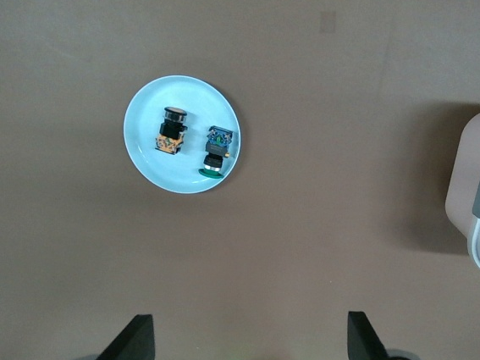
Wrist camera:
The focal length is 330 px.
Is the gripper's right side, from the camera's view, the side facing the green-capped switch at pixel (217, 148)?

No.

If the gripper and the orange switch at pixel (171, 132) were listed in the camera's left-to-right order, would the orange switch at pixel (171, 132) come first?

Yes.

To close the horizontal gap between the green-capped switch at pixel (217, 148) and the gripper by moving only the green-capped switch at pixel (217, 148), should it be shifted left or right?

Right.

